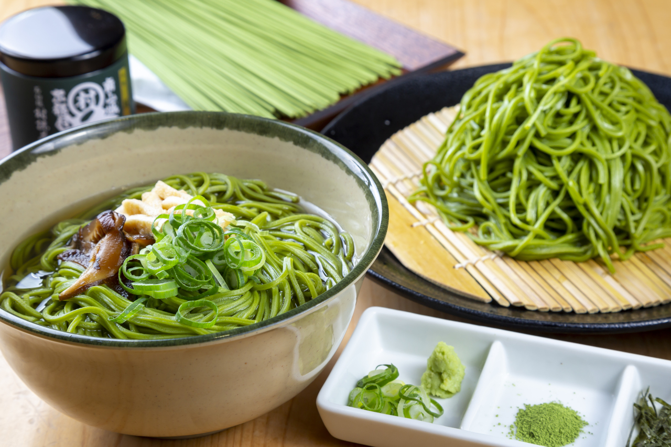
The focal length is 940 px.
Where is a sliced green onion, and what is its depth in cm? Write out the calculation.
Position in the image: (156, 288)
Opposite edges: (131, 284), (177, 291)
Apparent size = √((177 − 131)² + (291 − 284)²) = 47 px
Physical size ≈ 1.9 cm
Distance from the camera = focal length × physical size ÷ apparent size = 940 × 1.9 ÷ 47 = 38.0 cm
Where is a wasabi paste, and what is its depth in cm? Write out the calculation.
Position in the image: (443, 372)
Opposite edges: (440, 396), (446, 344)
Apparent size = √((446 − 440)² + (396 − 344)²) = 52 px
Physical size ≈ 2.5 cm
Distance from the camera = focal length × physical size ÷ apparent size = 940 × 2.5 ÷ 52 = 45.2 cm
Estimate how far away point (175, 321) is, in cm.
38.7
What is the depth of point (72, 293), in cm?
40.9
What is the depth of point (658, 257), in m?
0.547
